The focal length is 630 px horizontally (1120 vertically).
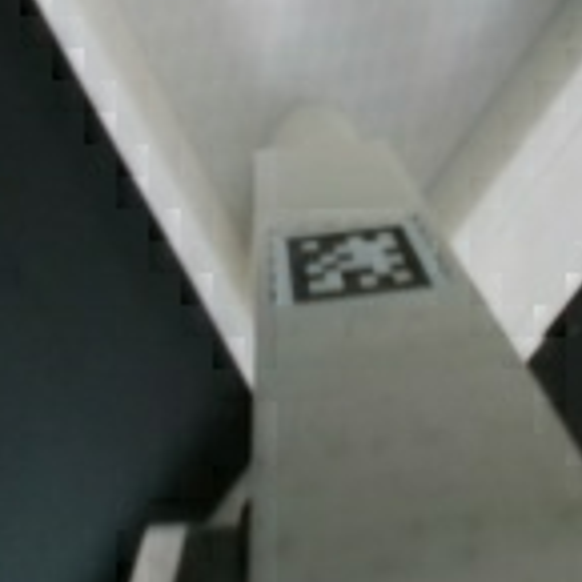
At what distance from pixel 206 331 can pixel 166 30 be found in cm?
4.9

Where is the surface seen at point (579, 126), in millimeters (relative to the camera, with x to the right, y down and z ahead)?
(71, -23, 150)

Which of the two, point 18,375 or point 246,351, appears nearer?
point 246,351

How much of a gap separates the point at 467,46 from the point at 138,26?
8.7 centimetres

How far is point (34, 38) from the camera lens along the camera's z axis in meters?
0.168

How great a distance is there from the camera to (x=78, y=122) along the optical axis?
6.79 inches

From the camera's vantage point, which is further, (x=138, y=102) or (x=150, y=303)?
(x=150, y=303)

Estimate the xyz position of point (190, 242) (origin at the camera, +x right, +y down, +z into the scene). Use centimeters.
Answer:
(-2.3, -0.6, 14.7)

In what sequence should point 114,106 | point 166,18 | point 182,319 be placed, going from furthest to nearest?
point 182,319 > point 166,18 > point 114,106

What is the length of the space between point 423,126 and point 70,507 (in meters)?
0.120

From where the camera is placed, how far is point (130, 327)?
0.184 meters

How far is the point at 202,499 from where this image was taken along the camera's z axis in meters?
0.197

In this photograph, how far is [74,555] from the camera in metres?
0.198

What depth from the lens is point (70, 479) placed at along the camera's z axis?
19.3 cm

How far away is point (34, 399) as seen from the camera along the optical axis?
18.8 centimetres

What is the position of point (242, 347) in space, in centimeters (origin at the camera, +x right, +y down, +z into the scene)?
(-1.1, 0.8, 15.4)

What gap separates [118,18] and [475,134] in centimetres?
9.4

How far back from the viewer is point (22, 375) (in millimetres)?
186

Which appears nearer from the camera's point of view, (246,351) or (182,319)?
(246,351)

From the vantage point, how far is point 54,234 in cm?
17.8

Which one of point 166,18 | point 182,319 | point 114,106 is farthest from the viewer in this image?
point 182,319

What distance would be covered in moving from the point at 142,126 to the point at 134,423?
6.5 centimetres

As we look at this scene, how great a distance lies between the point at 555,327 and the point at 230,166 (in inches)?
3.99
